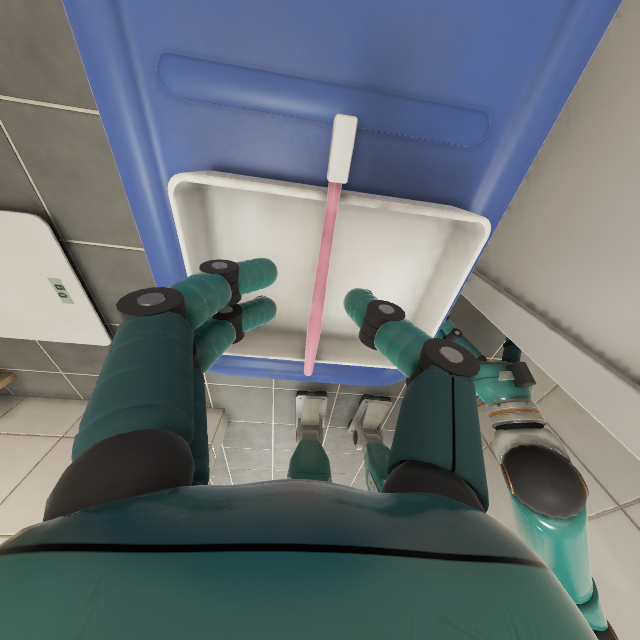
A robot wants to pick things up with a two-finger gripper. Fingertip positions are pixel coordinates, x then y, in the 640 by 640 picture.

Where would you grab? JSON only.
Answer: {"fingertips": [[308, 149], [365, 159]]}

